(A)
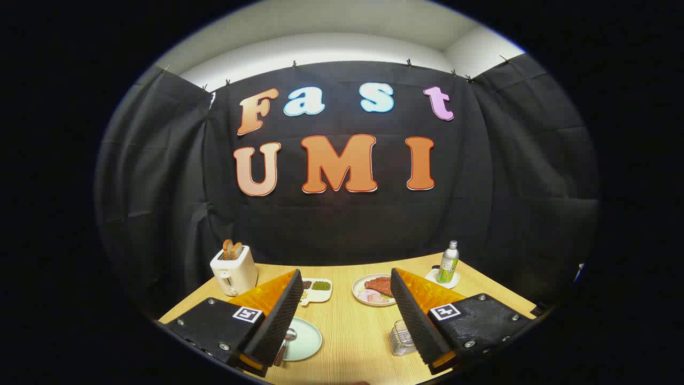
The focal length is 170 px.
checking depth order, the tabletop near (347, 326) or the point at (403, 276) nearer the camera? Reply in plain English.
The point at (403, 276).

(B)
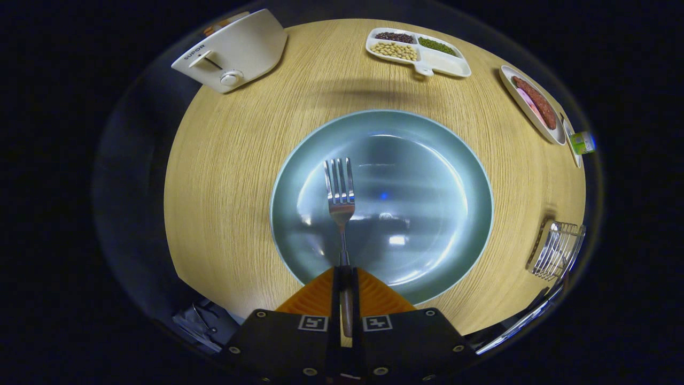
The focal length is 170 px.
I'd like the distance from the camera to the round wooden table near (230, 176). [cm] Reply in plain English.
Approximately 19.1 centimetres.

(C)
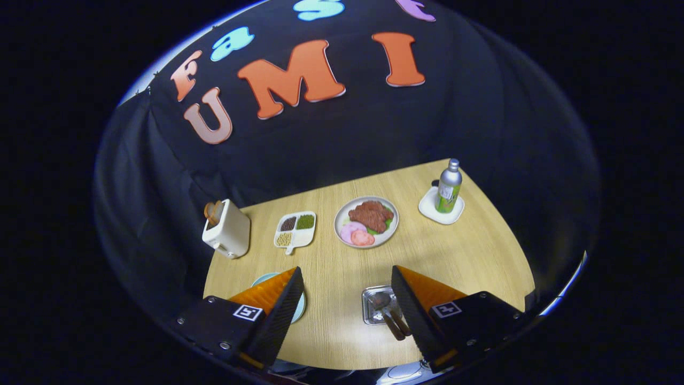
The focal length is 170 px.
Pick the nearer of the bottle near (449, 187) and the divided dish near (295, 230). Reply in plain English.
The bottle is the nearer one.

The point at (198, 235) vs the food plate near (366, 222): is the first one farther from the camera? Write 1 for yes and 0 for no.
1

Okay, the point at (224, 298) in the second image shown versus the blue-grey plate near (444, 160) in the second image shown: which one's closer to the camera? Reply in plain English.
The blue-grey plate near (444, 160) in the second image shown, it seems.

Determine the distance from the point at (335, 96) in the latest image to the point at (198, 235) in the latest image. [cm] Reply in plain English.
Approximately 122.8 centimetres.

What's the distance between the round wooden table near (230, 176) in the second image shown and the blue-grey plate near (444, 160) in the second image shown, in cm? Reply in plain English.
approx 25.2 centimetres

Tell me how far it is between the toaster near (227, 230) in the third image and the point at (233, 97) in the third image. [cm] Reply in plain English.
roughly 63.0 centimetres

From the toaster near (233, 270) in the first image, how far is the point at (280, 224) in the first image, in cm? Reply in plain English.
Roughly 48.6 centimetres in a straight line.

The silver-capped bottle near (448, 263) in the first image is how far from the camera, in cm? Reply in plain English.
Its depth is about 51.5 centimetres.

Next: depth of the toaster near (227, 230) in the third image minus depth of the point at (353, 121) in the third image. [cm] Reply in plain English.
Depth difference is -13.9 centimetres.

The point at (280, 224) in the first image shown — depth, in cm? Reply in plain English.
Approximately 90.9 centimetres.

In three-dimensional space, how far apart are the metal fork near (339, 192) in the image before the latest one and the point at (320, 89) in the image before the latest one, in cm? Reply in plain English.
Looks like 15.8 centimetres.

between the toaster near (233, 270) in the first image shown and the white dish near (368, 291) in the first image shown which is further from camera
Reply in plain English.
The white dish lies farther out.

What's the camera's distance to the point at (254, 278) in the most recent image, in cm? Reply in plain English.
Depth: 47.9 centimetres.

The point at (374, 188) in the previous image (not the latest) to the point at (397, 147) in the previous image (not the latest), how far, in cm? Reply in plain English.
5.2 centimetres

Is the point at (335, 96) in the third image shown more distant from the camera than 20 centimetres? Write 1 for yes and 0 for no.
1

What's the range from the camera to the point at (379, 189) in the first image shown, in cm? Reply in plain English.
Around 88.3 centimetres.

